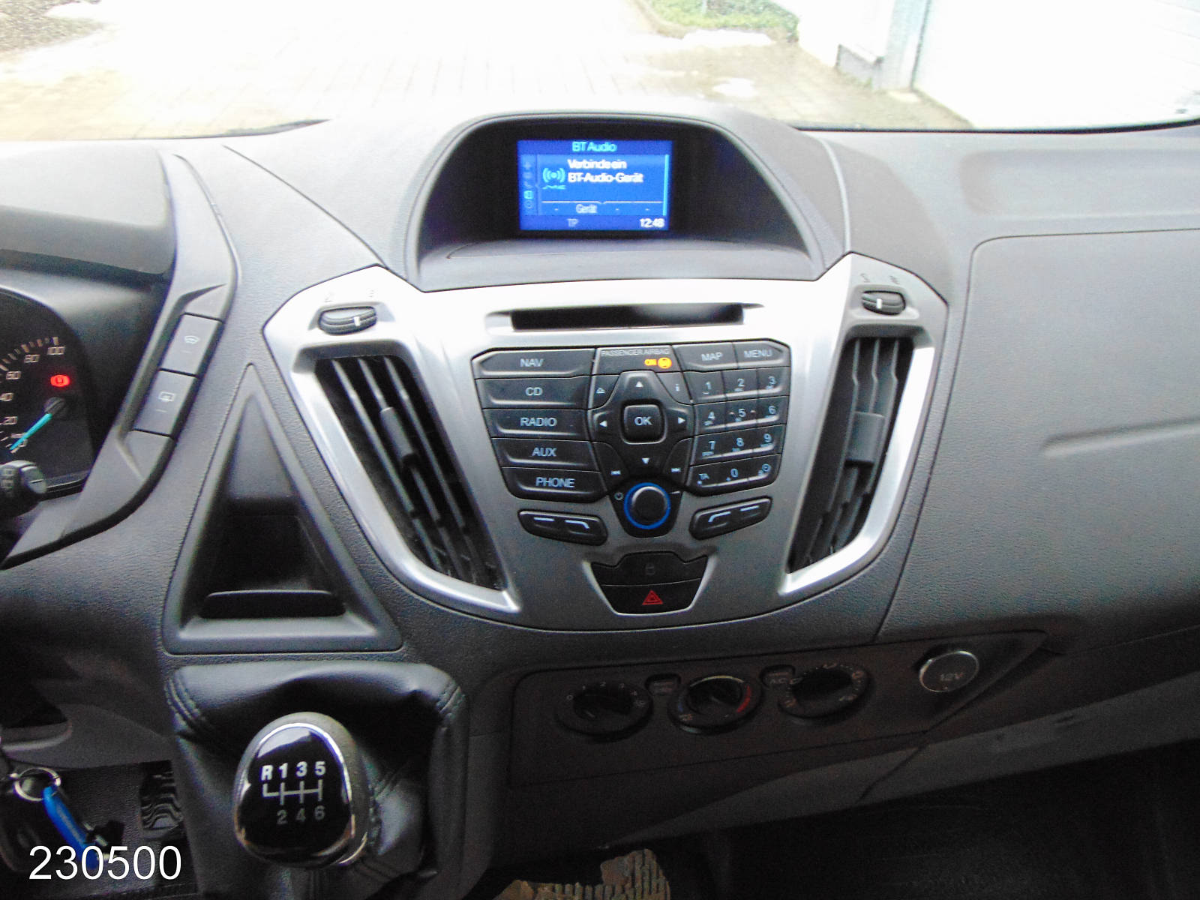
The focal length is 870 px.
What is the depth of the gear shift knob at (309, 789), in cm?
41.5
